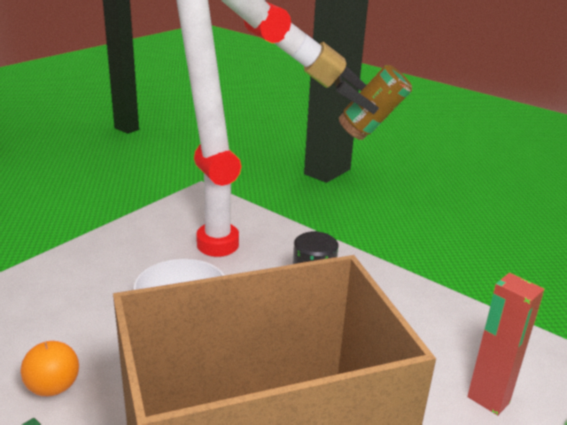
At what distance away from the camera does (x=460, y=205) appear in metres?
3.376

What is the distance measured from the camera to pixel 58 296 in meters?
1.064

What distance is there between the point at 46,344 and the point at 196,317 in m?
0.232

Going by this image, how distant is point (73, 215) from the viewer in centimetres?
310.8

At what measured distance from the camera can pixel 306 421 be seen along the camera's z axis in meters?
0.627

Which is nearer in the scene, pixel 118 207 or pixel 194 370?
pixel 194 370

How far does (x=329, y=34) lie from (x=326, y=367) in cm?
254.8

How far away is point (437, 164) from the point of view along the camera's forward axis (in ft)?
12.566

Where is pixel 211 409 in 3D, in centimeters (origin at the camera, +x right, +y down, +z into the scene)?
(-6.5, 17.8, 57.6)

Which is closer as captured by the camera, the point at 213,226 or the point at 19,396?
the point at 19,396

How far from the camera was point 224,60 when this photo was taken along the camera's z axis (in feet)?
18.165

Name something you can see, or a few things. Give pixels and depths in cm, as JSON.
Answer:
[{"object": "box", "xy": [504, 342], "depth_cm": 82.6}]

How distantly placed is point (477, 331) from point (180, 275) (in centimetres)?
50.2

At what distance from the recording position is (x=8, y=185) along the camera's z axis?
3.351 meters

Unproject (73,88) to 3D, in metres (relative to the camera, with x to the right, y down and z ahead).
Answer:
(-1.562, -0.917, 4.720)

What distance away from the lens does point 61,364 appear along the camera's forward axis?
33.20 inches

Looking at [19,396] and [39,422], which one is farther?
[19,396]

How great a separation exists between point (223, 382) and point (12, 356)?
33.6 centimetres
